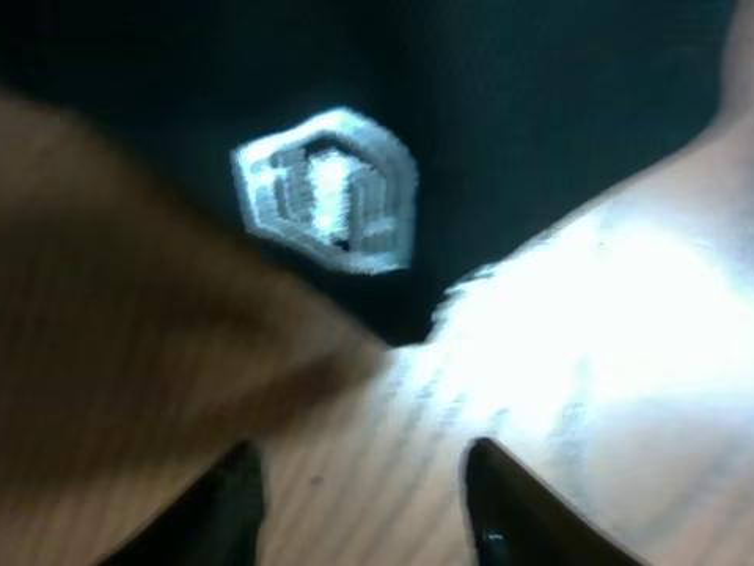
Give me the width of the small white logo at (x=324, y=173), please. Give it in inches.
It's about 1.5 inches across.

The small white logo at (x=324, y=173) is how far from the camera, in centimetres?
About 10.7 centimetres.

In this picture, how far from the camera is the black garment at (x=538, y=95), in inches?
The camera is 4.5 inches from the black garment at (x=538, y=95).

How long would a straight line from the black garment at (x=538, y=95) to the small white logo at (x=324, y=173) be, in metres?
Roughly 0.051 metres in a straight line.

